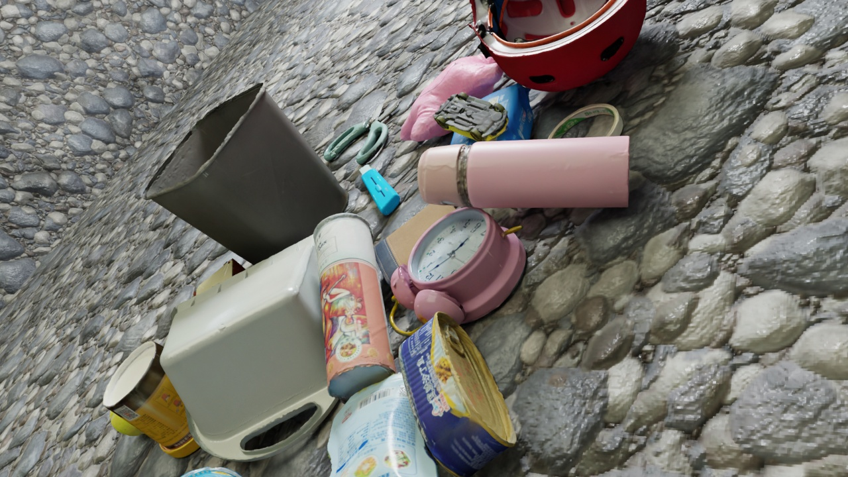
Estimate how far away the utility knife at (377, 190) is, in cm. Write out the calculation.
Edge pixels: (363, 166), (394, 210)
Actual size across the view ≈ 8.1 cm
Apparent size = √((394 - 363)² + (210 - 166)²) = 54 px
Focal length ≈ 610 px
Distance = focal length · actual size / apparent size = 610 · 8.1 / 54 = 91.5 cm
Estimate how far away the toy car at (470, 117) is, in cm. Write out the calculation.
Edge pixels: (439, 109), (506, 128)
Actual size across the view ≈ 8.2 cm
Apparent size = √((506 - 439)² + (128 - 109)²) = 70 px
Distance = focal length · actual size / apparent size = 610 · 8.2 / 70 = 71.5 cm
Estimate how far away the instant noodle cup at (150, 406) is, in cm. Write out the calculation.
Edge pixels: (142, 344), (183, 457)
Actual size across the view ≈ 15.4 cm
Apparent size = √((183 - 142)² + (457 - 344)²) = 120 px
Distance = focal length · actual size / apparent size = 610 · 15.4 / 120 = 78.3 cm
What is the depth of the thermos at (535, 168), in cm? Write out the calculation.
Edge pixels: (417, 178), (629, 169)
Actual size across the view ≈ 20.7 cm
Apparent size = √((629 - 417)² + (178 - 169)²) = 212 px
Distance = focal length · actual size / apparent size = 610 · 20.7 / 212 = 59.6 cm
